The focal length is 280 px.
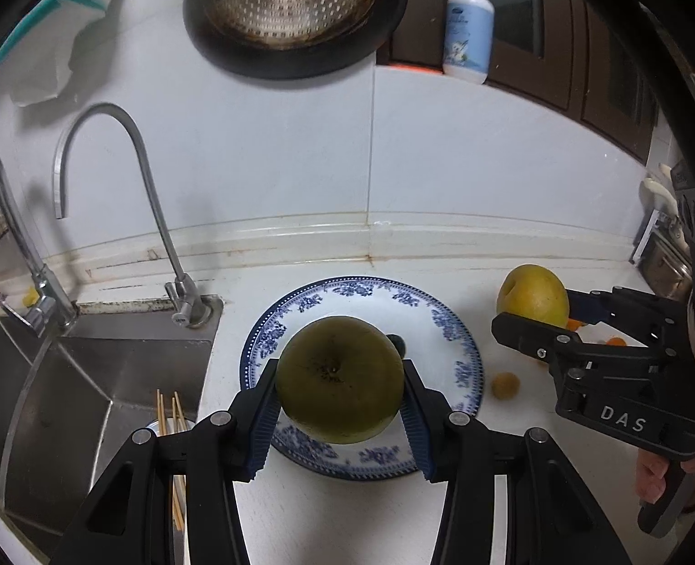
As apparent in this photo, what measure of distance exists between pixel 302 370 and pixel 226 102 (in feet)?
0.970

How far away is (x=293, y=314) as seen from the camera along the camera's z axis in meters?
0.282

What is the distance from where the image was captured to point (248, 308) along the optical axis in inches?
11.89

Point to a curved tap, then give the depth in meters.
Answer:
(134, 133), 0.156 meters

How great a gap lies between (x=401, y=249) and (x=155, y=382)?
1.138 feet

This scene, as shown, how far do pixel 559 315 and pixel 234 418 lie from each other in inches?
6.41

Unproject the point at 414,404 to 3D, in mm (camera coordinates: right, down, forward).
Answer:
(22, 39, 82)

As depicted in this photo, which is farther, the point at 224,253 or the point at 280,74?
the point at 224,253

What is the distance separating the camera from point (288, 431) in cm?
18.6

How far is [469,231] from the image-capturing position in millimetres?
368

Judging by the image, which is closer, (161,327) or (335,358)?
(335,358)

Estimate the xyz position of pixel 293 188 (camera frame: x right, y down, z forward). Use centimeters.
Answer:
(-6.4, -11.4, 31.9)

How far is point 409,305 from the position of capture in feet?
0.976

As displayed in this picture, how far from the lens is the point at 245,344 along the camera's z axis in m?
0.244

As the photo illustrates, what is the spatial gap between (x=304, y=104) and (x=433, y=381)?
306 millimetres

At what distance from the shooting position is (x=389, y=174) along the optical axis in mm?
320

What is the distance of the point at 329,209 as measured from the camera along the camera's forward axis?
34.3 centimetres

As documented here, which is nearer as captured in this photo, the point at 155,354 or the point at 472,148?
the point at 155,354
